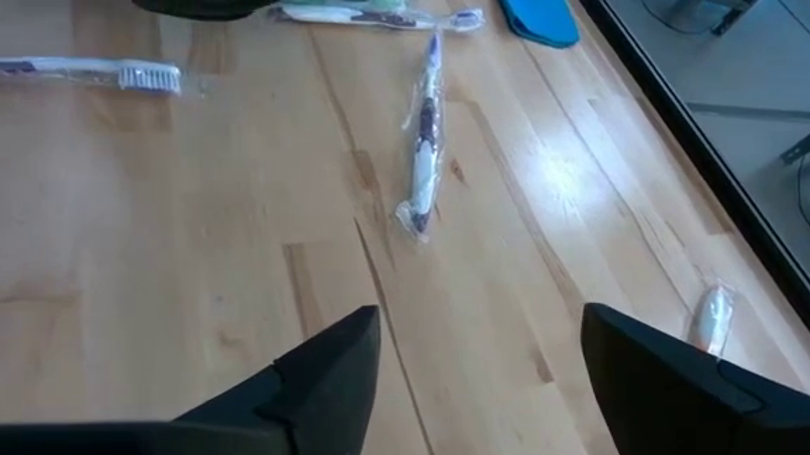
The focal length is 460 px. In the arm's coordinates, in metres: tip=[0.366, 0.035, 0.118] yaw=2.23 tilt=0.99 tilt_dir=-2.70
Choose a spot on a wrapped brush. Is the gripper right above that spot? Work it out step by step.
Wrapped brush: at (424, 147)
Going straight down, the gripper lands at: (381, 441)
Offset right in the image ≈ 0.011 m
Offset up in the image ≈ 0.187 m
Image right, in the arm's axes = (cos(yaw), sin(yaw)) = (cos(2.23), sin(2.23)) = (-0.612, 0.790)
Image up, in the arm's axes = (-sin(yaw), cos(yaw)) = (-0.790, -0.612)
Move = offset right · image right + offset up · image up = 0.011 · (-0.612, 0.790) + 0.187 · (-0.790, -0.612) = (-0.154, -0.106) m
New position = tip + move = (0.366, 0.035) + (-0.154, -0.106) = (0.212, -0.071) m
Length of the move = √((-0.154)² + (-0.106)²) = 0.187 m
Lined up (within 0.02 m)? 0.187 ≥ 0.02, so no
